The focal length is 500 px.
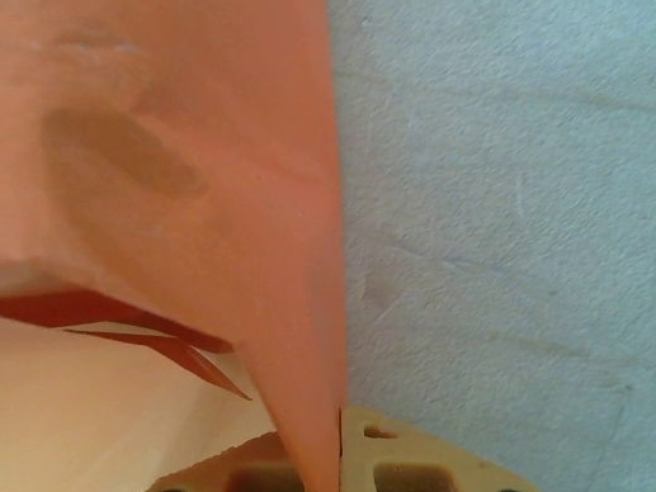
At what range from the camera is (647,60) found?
83 mm

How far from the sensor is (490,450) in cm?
9.3

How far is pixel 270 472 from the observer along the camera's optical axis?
0.072m

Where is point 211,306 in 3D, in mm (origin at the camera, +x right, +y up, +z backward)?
(-26, -13, -111)

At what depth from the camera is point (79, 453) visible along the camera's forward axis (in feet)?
0.408

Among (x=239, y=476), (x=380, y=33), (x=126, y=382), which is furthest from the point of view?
(x=126, y=382)

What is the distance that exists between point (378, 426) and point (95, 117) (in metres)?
0.098

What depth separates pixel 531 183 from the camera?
89mm

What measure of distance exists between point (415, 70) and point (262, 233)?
0.044 meters

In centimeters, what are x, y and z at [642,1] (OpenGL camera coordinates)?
(5.3, 4.1, -8.3)

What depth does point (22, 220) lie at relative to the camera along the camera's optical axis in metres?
0.130

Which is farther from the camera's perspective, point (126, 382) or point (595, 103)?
point (126, 382)

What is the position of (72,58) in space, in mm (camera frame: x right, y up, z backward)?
(-63, 46, -124)

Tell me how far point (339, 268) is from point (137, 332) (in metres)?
0.054

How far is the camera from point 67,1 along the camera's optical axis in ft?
0.402

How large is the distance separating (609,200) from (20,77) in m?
0.138

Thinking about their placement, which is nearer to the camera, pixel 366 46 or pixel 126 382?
pixel 366 46

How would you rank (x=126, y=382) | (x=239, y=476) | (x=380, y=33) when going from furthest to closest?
(x=126, y=382)
(x=380, y=33)
(x=239, y=476)

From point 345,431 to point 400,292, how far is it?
0.092 ft

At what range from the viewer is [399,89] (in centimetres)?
9.4

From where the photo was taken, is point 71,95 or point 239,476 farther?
point 71,95

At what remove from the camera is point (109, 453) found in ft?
0.397

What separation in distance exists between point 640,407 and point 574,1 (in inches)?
2.84
